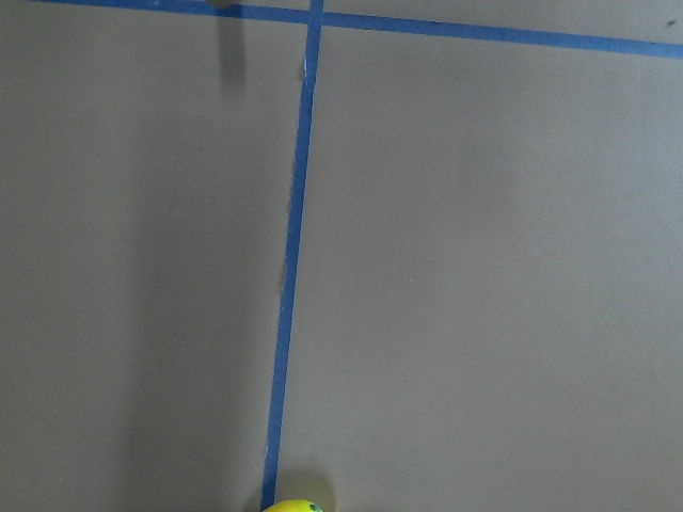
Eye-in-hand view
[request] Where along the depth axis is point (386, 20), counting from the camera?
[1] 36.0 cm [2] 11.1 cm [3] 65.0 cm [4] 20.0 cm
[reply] 1
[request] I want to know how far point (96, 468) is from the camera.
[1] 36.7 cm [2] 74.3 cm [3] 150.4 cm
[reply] 1
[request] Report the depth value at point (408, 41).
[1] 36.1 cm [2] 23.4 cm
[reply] 1
